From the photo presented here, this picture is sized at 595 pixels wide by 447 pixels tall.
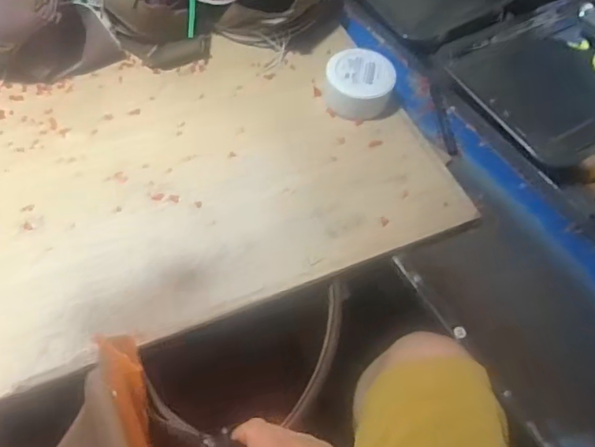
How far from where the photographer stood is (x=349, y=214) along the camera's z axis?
0.717 metres

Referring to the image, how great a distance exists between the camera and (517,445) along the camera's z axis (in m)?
0.631

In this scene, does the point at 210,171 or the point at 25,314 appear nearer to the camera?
the point at 25,314

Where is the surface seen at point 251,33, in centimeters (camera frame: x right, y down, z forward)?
(-7.6, -31.8, 84.0)

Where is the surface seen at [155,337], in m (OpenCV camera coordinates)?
(-0.169, 0.134, 0.610)

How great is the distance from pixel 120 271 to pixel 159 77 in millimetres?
343

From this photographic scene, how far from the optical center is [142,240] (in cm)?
65.7

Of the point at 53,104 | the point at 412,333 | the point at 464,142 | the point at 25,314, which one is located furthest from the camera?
the point at 464,142

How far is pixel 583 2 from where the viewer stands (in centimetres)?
95.9

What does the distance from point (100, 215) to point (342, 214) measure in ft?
1.078

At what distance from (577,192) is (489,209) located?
0.409 feet

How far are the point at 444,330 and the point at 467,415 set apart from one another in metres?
0.123

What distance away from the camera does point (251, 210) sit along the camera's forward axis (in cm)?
70.3

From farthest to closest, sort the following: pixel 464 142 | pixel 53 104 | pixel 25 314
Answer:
1. pixel 464 142
2. pixel 53 104
3. pixel 25 314

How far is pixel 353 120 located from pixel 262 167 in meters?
0.170

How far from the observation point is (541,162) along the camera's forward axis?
0.778 metres

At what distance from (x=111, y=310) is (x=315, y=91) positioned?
0.460 m

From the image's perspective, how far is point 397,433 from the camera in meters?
0.591

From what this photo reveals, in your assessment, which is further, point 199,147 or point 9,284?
point 199,147

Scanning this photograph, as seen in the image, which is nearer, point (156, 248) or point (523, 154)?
point (156, 248)

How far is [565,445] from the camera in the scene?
61.4 cm

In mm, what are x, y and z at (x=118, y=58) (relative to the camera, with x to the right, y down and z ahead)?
(-296, -273, 815)

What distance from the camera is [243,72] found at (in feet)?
2.727
